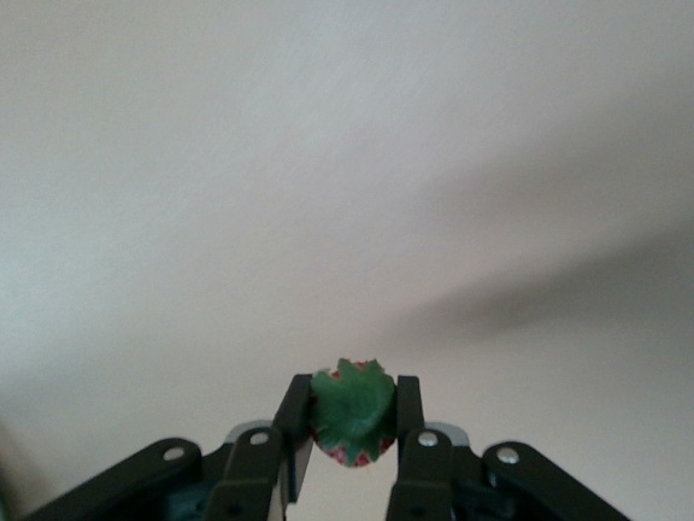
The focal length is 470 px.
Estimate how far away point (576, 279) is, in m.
0.24
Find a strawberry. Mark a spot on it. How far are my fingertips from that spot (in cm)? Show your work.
Where the fingertips would meet: at (357, 403), depth ≈ 16.4 cm
Strawberry: at (352, 414), depth ≈ 14.4 cm
Ahead = object depth - fingertip depth = 14.4 - 16.4 = -2.0 cm
Right of the fingertips ≈ 0.0 cm
Down from the fingertips ≈ -0.4 cm
Straight-line distance = sqrt(ahead^2 + right^2 + down^2) = sqrt((-2.0)^2 + 0.0^2 + (-0.4)^2) = 2.0 cm
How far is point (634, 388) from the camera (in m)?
0.25
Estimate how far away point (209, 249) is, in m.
0.29
